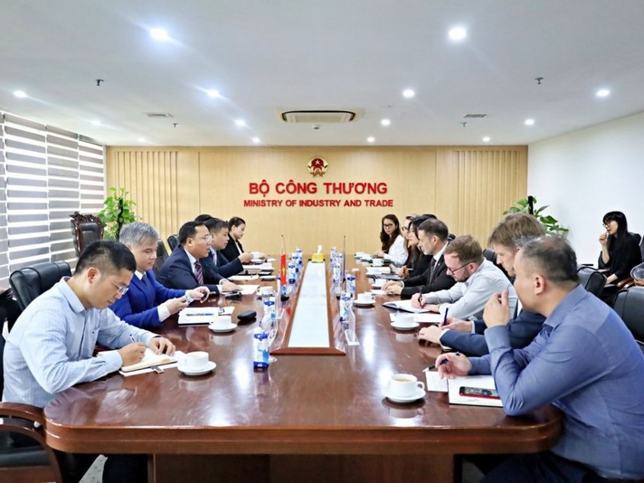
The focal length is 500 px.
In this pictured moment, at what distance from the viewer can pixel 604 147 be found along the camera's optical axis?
7.94 m

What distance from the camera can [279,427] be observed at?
1419 mm

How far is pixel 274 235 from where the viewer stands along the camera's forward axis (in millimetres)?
11059

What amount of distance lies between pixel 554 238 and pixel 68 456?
1.83 m

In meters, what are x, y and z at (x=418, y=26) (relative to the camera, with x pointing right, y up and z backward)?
(0.72, 1.61, -3.74)

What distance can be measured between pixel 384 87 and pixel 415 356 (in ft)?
13.4

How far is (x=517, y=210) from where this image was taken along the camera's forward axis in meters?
9.86

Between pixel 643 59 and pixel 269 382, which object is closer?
pixel 269 382

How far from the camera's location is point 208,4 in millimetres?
3320

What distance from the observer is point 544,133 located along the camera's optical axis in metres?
9.15

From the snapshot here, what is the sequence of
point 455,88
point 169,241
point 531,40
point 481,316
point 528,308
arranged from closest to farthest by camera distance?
point 528,308 → point 481,316 → point 531,40 → point 455,88 → point 169,241

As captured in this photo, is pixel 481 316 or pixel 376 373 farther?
pixel 481 316

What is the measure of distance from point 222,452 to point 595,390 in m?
1.08

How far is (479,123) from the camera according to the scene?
8029mm

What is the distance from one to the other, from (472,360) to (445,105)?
210 inches

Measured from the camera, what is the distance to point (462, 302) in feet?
9.31

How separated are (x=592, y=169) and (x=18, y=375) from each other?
28.5 ft

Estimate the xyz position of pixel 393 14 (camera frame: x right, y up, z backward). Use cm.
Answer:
(50, 159, -348)

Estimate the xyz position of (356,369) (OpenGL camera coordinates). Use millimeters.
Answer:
(136, -499, -1946)

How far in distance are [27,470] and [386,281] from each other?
2.76m

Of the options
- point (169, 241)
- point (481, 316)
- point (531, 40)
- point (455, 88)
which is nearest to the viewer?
point (481, 316)

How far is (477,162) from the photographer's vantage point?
432 inches

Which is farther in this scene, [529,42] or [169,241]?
[169,241]
